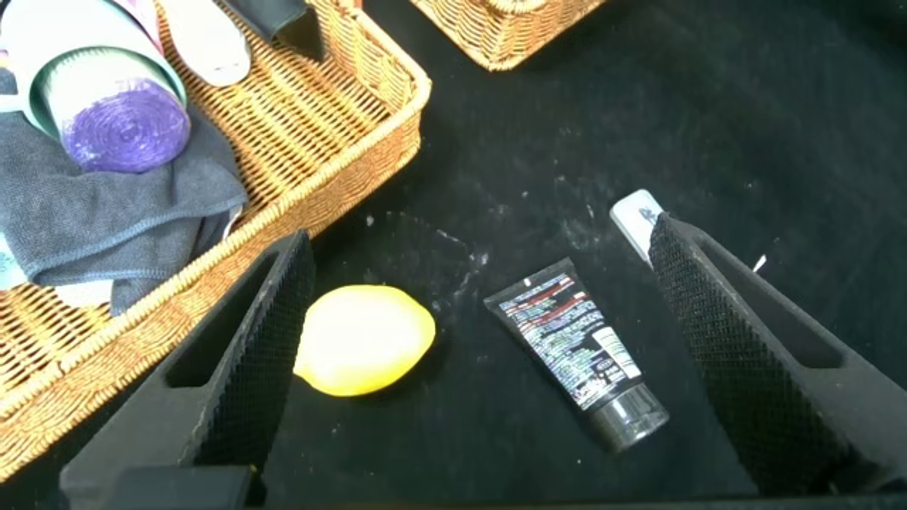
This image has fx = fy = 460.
Scanning the picture right to left like Arabic text, which would you reach first, the yellow lemon or the black squeeze tube?
[A] the black squeeze tube [B] the yellow lemon
A
If the black squeeze tube were pushed sideways until it fit snugly against the yellow lemon, which way would it travel in the photo, left or right?
[A] right [B] left
B
